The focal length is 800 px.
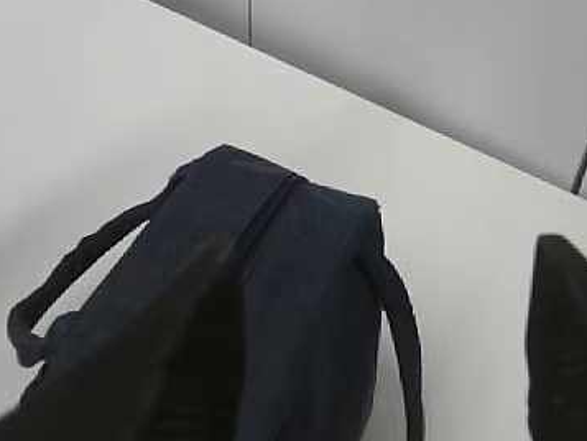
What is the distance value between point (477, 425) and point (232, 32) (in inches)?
21.33

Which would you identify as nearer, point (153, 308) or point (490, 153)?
point (153, 308)

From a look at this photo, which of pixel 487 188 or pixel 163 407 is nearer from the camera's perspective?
pixel 163 407

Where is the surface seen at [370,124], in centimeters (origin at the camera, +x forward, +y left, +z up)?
(77.9, -7.4, 9.3)

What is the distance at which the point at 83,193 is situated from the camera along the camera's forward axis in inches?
28.01

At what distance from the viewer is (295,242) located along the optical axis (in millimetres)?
413

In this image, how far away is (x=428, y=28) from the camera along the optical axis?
28.48 inches

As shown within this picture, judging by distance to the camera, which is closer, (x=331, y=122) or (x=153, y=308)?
(x=153, y=308)

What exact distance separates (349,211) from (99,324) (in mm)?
135

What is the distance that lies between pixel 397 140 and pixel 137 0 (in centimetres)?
36.9

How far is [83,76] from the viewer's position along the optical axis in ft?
2.709

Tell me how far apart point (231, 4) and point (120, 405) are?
85.0 centimetres

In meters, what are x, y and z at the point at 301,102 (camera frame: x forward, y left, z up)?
(0.803, -0.007, 0.117)

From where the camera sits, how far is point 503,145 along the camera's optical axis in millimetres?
750

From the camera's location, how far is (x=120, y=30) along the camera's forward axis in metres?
0.886

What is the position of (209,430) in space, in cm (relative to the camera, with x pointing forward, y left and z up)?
(10.4, 1.0, -2.5)

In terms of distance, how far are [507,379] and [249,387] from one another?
0.932ft

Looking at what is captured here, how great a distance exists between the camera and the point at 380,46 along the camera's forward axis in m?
0.779

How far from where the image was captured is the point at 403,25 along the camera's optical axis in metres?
0.741

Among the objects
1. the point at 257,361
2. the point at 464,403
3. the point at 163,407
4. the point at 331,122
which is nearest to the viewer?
the point at 163,407

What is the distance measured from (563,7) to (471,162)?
17.9 cm

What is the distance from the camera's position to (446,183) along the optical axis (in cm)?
72.1

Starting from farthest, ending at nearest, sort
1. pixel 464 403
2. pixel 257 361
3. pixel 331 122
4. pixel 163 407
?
pixel 331 122, pixel 464 403, pixel 257 361, pixel 163 407
